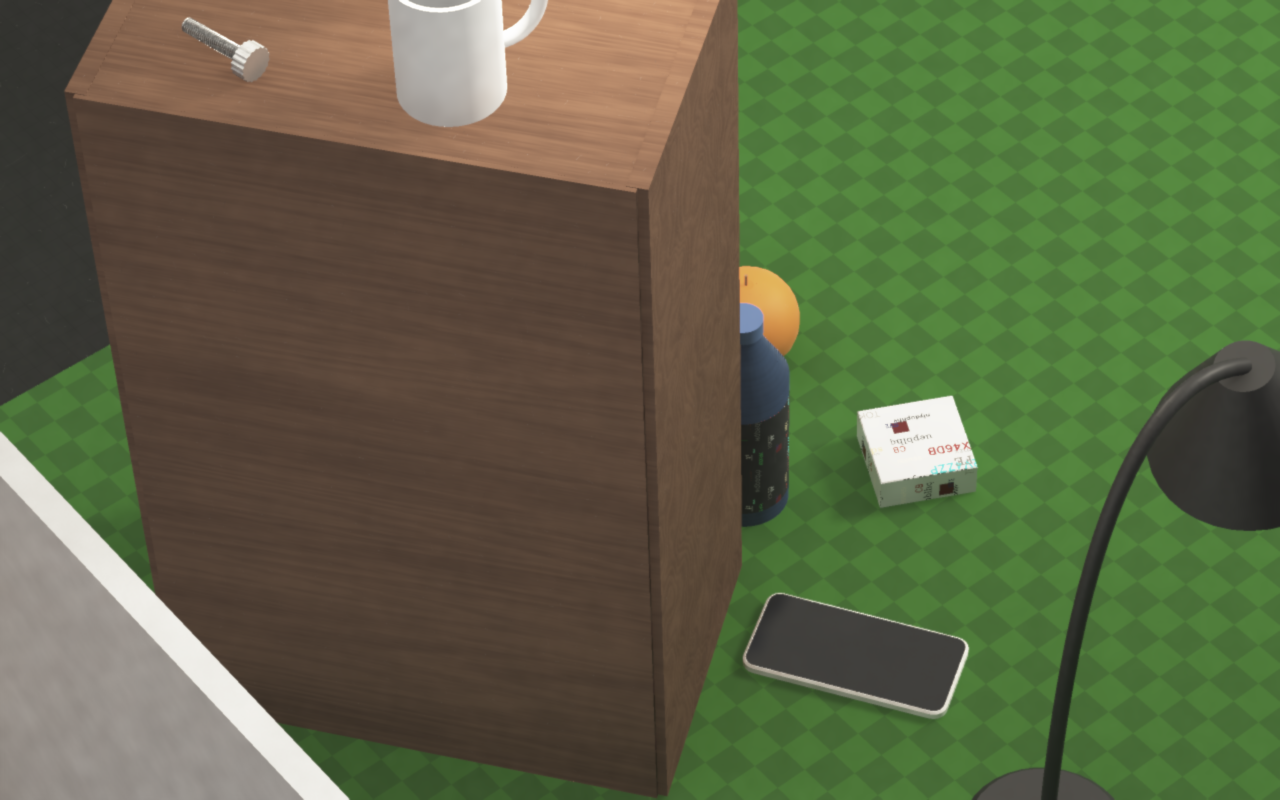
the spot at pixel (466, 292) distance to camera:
8 ft.
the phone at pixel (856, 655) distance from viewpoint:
9 ft.
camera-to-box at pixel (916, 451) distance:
10 ft.
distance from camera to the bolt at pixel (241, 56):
8 ft.
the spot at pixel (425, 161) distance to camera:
8 ft.
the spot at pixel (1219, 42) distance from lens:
11 ft.
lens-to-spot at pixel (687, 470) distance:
9 ft.
